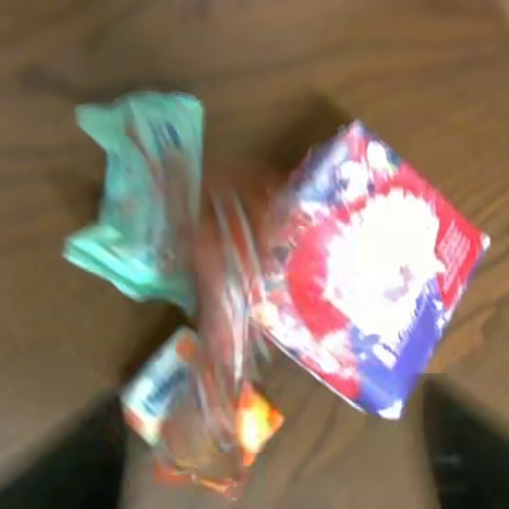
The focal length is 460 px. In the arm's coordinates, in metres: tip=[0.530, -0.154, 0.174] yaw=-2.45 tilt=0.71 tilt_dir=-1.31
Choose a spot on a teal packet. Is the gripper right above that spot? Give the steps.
Teal packet: pixel (143, 198)
Where the gripper would land: (163, 378)
Error right in the image ≈ -0.017 m
Error up in the image ≈ 0.087 m
Image right, in the arm's axes = (cos(yaw), sin(yaw)) = (cos(-2.45), sin(-2.45)) = (-0.770, -0.638)
Image up, in the arm's axes = (-sin(yaw), cos(yaw)) = (0.638, -0.770)
Move = error right × image right + error up × image up = -0.017 × (-0.770, -0.638) + 0.087 × (0.638, -0.770) = (0.069, -0.056) m
Target = tip + move = (0.530, -0.154) + (0.069, -0.056) = (0.599, -0.210) m
Length of the move = √(0.069² + (-0.056)²) = 0.089 m
Lined up (within 0.02 m)? 0.089 ≥ 0.02, so no
